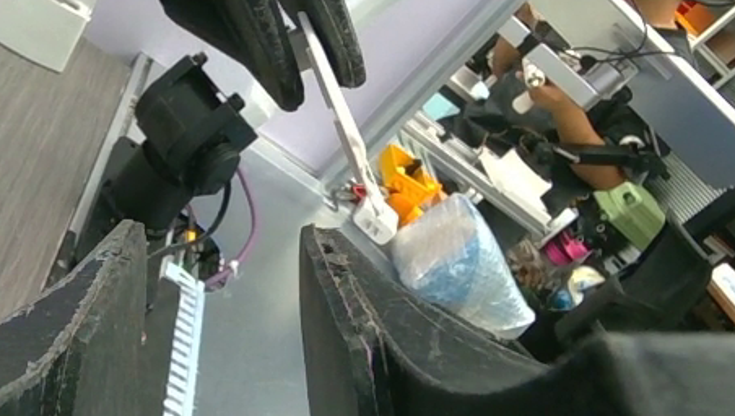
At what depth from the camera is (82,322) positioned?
0.086 meters

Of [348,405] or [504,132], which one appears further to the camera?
[504,132]

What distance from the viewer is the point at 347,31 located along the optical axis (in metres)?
0.168

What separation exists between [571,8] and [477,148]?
0.663 meters

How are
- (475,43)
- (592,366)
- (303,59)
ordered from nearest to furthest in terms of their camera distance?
(592,366), (303,59), (475,43)

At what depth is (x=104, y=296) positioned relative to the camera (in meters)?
0.096

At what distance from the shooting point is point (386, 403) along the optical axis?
2.69 inches

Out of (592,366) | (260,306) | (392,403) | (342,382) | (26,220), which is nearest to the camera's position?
(592,366)

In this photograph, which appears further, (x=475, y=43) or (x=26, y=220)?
(x=475, y=43)

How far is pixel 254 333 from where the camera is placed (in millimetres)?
608

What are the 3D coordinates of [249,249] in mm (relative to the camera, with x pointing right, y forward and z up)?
(-119, 696, -41)

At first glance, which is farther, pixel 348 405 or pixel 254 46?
pixel 254 46

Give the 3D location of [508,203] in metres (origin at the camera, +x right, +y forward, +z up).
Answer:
(0.279, 1.518, 0.012)

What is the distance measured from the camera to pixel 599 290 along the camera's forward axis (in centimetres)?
294.3

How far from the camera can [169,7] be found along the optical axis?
0.209m

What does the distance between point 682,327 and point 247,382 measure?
8.555 ft

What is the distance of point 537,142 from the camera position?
155.8 centimetres

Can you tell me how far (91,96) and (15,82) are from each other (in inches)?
3.65

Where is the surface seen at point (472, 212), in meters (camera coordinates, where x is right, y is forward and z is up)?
(0.122, 0.887, -0.003)

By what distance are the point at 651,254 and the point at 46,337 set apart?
119.67 inches

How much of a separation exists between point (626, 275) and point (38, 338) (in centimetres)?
306.5

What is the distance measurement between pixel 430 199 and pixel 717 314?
2096 millimetres

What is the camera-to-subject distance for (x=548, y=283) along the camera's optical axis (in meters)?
3.384
